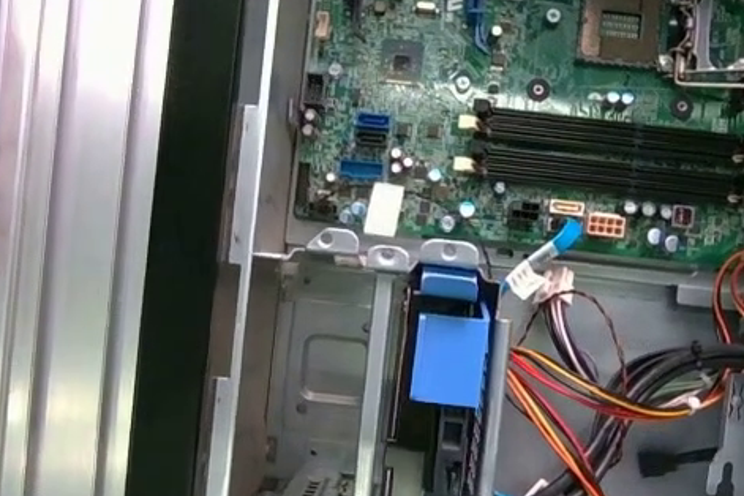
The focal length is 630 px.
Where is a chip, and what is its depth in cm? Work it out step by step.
Pixel: (621, 22)
Endpoints: (581, 21), (658, 29)
Apparent size = √((658 − 581)² + (29 − 21)²) = 77 px
True size ≈ 3.9 cm
Depth = focal length × true size ÷ apparent size = 630 × 3.9 ÷ 77 = 31.9 cm
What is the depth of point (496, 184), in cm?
31.2
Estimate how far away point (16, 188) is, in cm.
34.3
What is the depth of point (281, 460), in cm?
33.7
